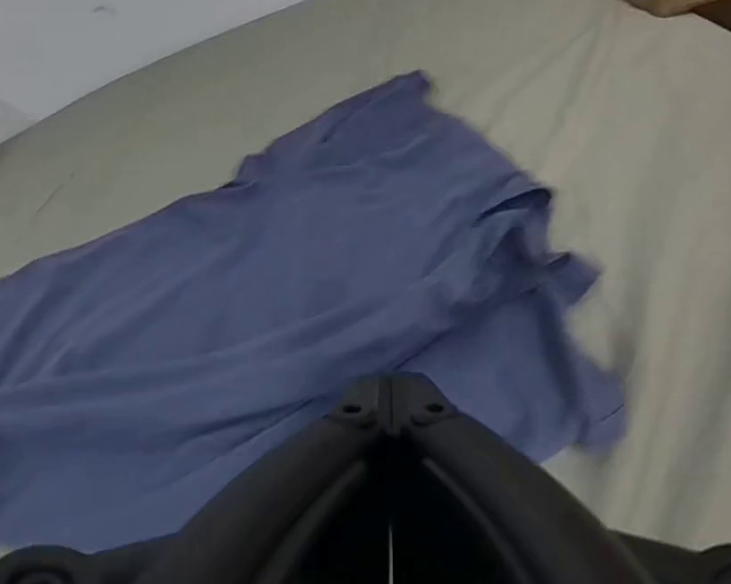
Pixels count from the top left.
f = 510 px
farther from lens, point (6,165) or point (617,274) ... Point (6,165)
depth of point (42,419) ... 35.5 centimetres
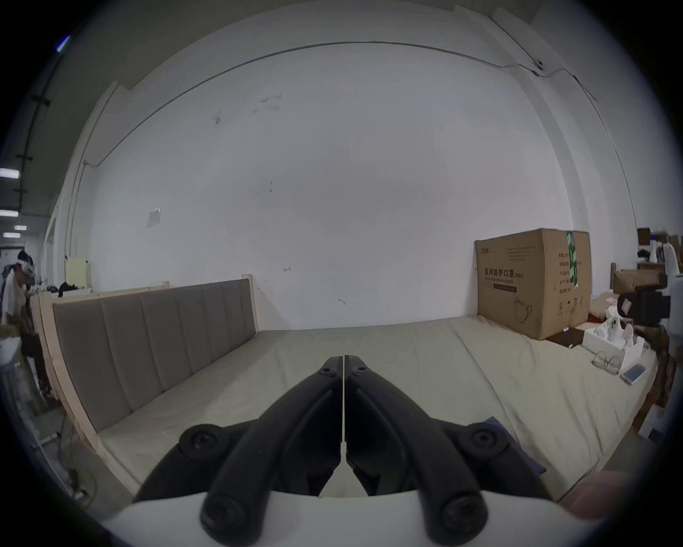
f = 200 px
depth of point (207,177) ... 127.6 centimetres
